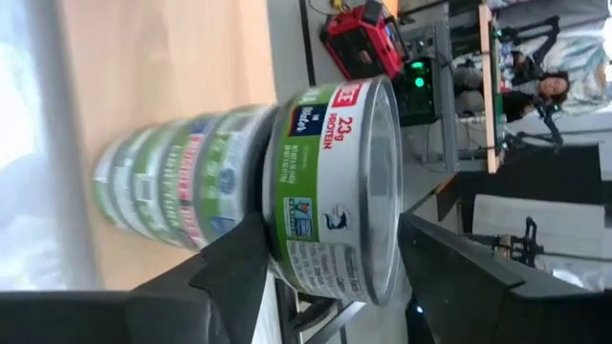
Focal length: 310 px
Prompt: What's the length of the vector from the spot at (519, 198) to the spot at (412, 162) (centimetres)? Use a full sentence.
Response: The actual distance between the spot at (519, 198) and the spot at (412, 162) is close to 141.4cm.

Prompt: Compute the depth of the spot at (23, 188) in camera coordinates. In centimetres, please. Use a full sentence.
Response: The distance from the camera to the spot at (23, 188) is 21.9cm.

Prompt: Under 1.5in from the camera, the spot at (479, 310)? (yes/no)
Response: no

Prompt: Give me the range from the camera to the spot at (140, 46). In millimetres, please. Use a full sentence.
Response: The depth of the spot at (140, 46) is 240mm.

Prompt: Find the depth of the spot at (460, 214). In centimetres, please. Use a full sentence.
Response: Relative to the camera, the spot at (460, 214) sits at a depth of 378.5cm.

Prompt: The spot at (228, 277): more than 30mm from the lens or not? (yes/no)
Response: yes

